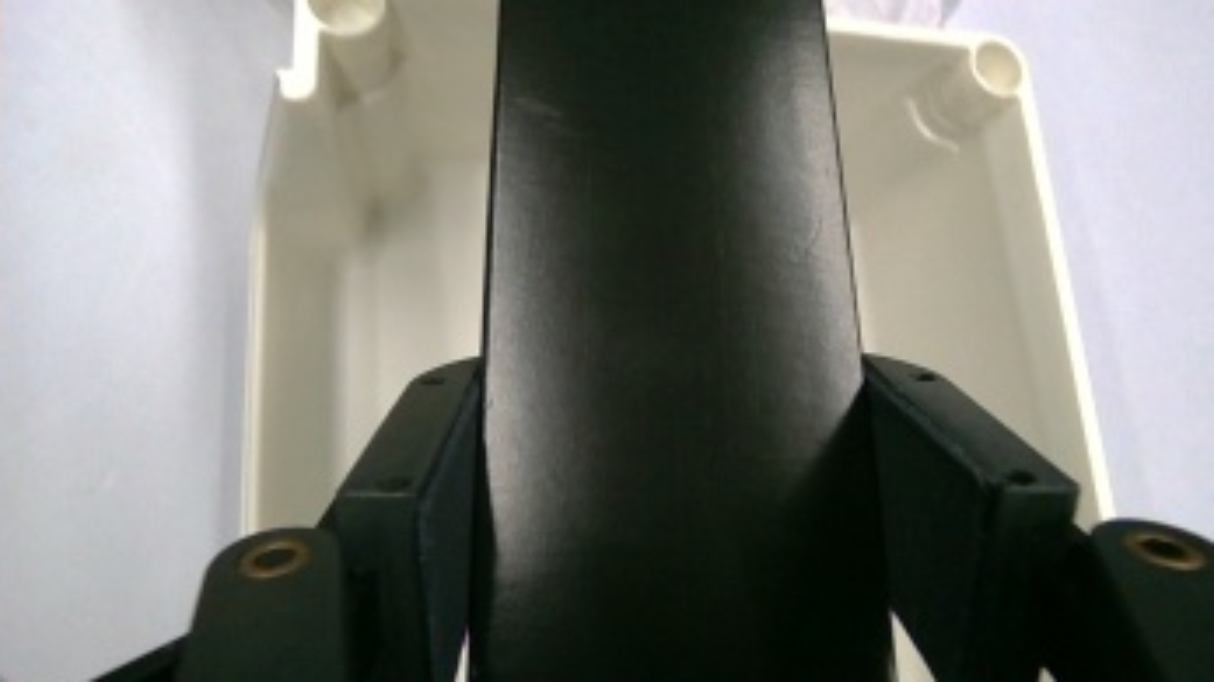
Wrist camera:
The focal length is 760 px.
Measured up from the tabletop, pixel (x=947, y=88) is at 69mm.
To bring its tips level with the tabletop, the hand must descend 132mm.
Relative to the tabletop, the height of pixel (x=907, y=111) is 55mm.
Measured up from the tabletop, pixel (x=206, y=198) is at 0mm.
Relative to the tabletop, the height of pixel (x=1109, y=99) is 0mm.
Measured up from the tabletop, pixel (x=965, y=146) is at 60mm.
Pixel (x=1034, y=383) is 71mm above the tabletop.
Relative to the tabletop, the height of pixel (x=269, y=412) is 24mm.
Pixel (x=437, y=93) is 41mm above the tabletop.
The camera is 238mm above the tabletop.
